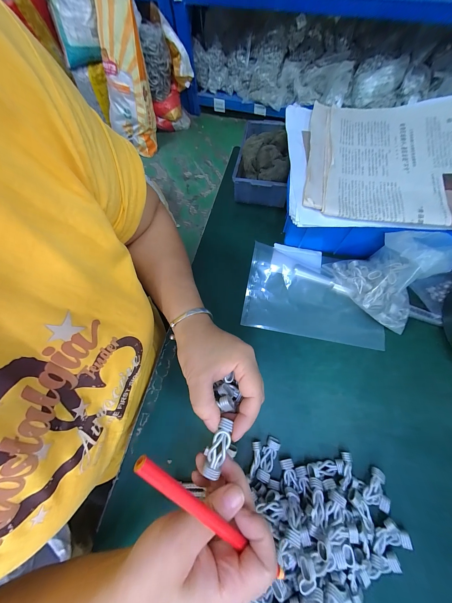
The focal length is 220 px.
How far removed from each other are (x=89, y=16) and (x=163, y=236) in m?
2.330

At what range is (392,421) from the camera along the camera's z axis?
270 mm

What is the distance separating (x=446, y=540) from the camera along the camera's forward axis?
23.0cm

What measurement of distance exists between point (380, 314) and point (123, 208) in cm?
32.6

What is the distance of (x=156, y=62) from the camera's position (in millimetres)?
1675

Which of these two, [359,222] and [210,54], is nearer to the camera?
[359,222]

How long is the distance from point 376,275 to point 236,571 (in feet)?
1.038

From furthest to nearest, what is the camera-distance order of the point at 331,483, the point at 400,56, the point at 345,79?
the point at 345,79
the point at 400,56
the point at 331,483

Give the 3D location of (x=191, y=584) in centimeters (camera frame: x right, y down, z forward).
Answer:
(-2.2, 18.1, 13.8)

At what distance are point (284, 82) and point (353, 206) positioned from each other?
5.683ft

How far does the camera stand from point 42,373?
0.495ft

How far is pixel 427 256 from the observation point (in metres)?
0.217

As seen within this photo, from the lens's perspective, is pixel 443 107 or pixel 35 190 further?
pixel 443 107

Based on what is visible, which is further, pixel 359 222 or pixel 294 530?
pixel 359 222

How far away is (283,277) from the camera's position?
32.0cm

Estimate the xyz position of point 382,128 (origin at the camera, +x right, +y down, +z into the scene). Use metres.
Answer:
(0.216, -0.238, 0.296)

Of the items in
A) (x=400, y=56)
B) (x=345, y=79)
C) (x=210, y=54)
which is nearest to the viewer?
(x=400, y=56)

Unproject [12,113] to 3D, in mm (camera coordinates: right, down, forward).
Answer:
(-107, -94, 108)

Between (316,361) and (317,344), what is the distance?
0.91 inches

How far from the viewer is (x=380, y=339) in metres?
0.299

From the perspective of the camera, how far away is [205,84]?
69.37 inches

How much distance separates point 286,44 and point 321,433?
1.957 m

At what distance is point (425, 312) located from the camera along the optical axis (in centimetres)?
29.8
